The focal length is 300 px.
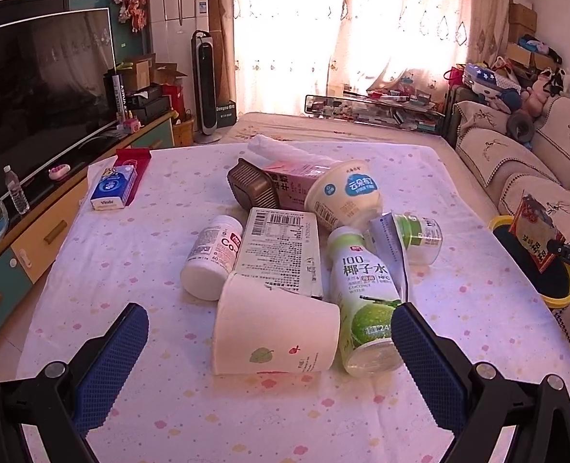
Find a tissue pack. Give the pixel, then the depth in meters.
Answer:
[115, 189], 0.373 meters

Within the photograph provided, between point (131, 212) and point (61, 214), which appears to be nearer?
point (131, 212)

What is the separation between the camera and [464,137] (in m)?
1.82

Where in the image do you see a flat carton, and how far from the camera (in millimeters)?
[279,248], 287 millimeters

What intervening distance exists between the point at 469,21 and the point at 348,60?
1.35m

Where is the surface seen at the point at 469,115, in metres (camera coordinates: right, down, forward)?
(1.389, -0.844, 1.786)

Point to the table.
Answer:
[133, 256]

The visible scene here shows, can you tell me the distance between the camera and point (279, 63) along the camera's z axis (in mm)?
2503

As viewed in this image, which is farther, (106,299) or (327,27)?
(327,27)

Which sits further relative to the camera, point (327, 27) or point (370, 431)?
point (327, 27)

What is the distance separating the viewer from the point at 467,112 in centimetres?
180.9

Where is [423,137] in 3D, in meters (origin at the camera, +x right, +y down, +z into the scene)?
(1.159, -0.768, 2.195)

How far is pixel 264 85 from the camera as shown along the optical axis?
264.7 cm

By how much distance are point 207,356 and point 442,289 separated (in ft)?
0.81

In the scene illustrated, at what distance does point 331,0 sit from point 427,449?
297.2 centimetres

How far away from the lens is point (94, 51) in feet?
4.40

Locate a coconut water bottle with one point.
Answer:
[364, 299]

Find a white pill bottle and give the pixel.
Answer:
[213, 256]

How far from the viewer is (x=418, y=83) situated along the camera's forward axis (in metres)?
2.40

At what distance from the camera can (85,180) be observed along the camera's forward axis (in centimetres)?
126.0

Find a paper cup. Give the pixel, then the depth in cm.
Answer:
(275, 333), 19.2 cm

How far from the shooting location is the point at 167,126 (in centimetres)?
195.6

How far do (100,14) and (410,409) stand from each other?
88.27 inches
